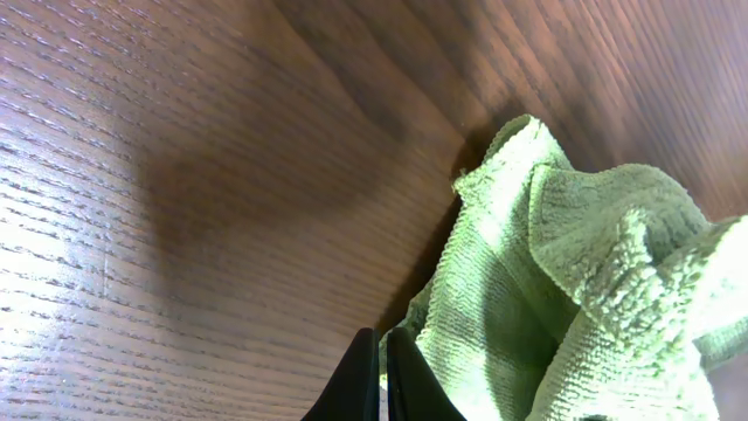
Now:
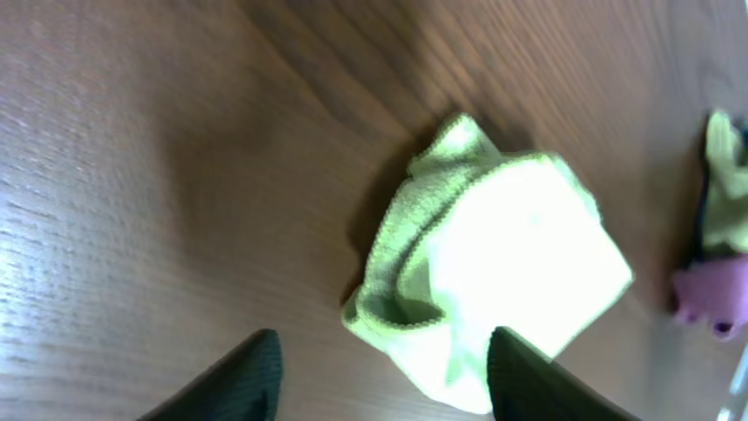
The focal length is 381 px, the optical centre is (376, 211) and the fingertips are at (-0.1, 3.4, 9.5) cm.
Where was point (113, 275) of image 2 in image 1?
[68, 334]
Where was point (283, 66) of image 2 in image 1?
[301, 47]
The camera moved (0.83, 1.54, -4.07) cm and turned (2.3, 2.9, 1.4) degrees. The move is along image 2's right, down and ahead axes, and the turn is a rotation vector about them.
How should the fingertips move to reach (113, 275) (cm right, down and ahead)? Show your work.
Same point in image 1: (68, 334)
Lens distortion: small
With the camera's turn undone = (68, 334) rotated by (-2.3, -2.9, -1.4) degrees = (33, 365)
Disparity in y = 365 - 275 = 90 px
Pixels from centre = 365 - 211 = 154 px
Depth = (focal length * move down - pixels from centre * move ahead) / disparity = (381 * 1.54 - 154 * (-4.07)) / 90 = (586.74 - (-626.78)) / 90 = 1213.52 / 90 = 13.5 cm
Right of the camera ~ -9.5 cm
Down from the camera ~ 2.3 cm
Offset = (right, down, depth) - fingertips = (-9.5, 2.3, 13.5) - (-0.1, 3.4, 9.5) = (-9.4, -1.1, 4.0) cm
Between the fingers? no
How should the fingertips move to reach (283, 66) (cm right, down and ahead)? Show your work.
Same point in image 1: (301, 47)
Lens distortion: small
With the camera's turn undone = (301, 47) rotated by (-2.3, -2.9, -1.4) degrees = (278, 65)
Disparity in x = 278 - 283 = -5 px, too small to triangulate
Depth by eye ~ 15.0 cm
Right of the camera = (x - centre x) * depth / focal length = (283 - 376) * 15.0 / 381 = -3.7 cm
Down from the camera = (y - centre y) * depth / focal length = (66 - 211) * 15.0 / 381 = -5.7 cm
Offset = (right, down, depth) - fingertips = (-3.7, -5.7, 15.0) - (-0.1, 3.4, 9.5) = (-3.6, -9.1, 5.5) cm
Between the fingers? no
